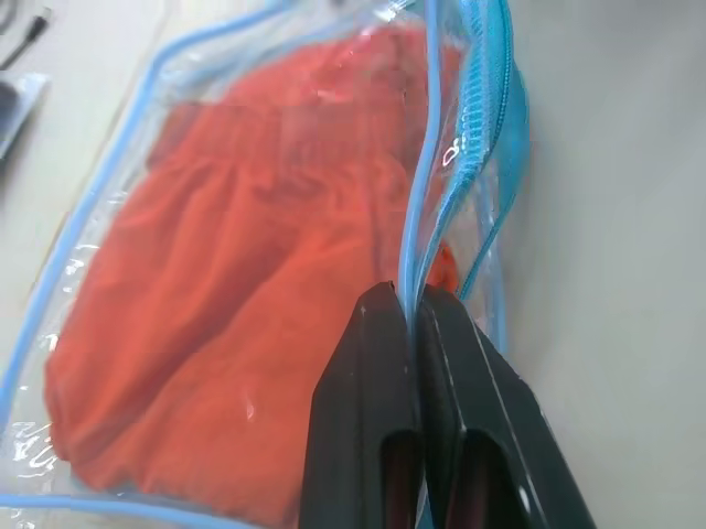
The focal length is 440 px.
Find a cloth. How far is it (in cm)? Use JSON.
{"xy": [234, 265], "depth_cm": 16.0}
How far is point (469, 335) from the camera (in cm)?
7.1
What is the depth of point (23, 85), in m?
0.35
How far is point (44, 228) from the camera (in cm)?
30.6
